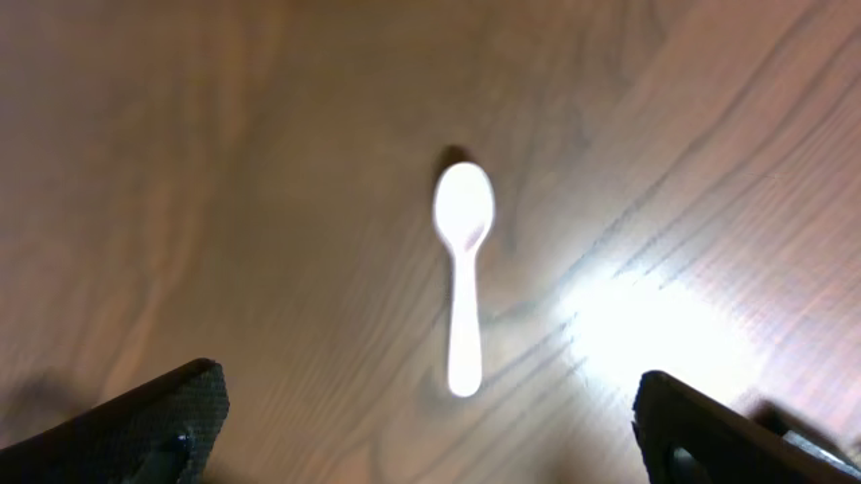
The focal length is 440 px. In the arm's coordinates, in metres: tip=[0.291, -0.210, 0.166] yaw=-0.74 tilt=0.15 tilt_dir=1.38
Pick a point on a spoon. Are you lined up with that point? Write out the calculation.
Spoon: pixel (462, 269)
Spot straight below the gripper: (451, 211)
Gap right in the picture: about 0.008 m
Gap up in the picture: about -0.036 m
Picture right, in the arm's axes = (cos(yaw), sin(yaw)) = (cos(-0.74), sin(-0.74)) = (0.738, -0.674)
Picture up, in the arm's axes = (-sin(yaw), cos(yaw)) = (0.674, 0.738)
Move = gap right * picture right + gap up * picture up = 0.008 * (0.738, -0.674) + (-0.036) * (0.674, 0.738) = (-0.018, -0.032) m
New position = tip + move = (0.291, -0.210) + (-0.018, -0.032) = (0.273, -0.242) m
Length of the move = sqrt((-0.018)^2 + (-0.032)^2) = 0.037 m
Lined up (within 0.02 m)? 0.037 >= 0.02, so no
